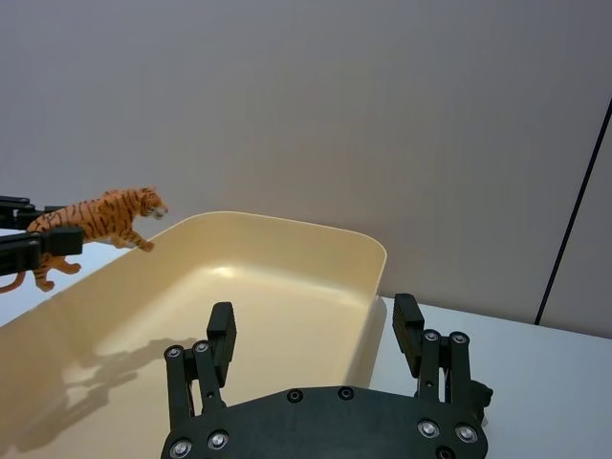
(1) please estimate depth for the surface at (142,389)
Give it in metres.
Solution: 0.325
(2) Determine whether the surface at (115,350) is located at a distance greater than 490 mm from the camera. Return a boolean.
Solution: false
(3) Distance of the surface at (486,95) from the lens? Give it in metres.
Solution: 0.331
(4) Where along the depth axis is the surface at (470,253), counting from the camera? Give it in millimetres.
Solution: 398
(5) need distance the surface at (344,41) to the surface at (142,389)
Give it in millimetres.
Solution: 362
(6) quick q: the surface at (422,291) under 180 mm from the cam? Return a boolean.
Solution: false
